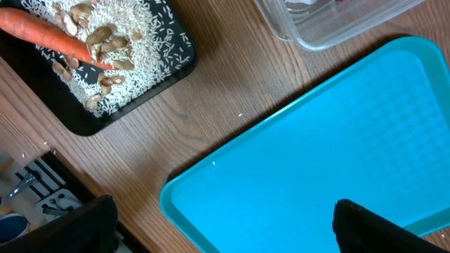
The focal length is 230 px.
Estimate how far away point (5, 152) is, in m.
0.33
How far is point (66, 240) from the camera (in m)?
0.07
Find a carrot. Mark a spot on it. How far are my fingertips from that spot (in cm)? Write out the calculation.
Where the fingertips would meet: pixel (223, 208), depth ≈ 9.5 cm
Carrot: pixel (24, 25), depth ≈ 24.5 cm
Ahead = object depth - fingertip depth = 24.5 - 9.5 = 15.0 cm
Right of the fingertips ≈ -21.8 cm
Down from the fingertips ≈ -14.4 cm
Total distance = √(ahead² + right² + down²) = √(15.0² + (-21.8)² + (-14.4)²) = 30.1 cm
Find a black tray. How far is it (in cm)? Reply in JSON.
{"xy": [19, 53], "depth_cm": 27.3}
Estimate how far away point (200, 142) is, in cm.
32.1
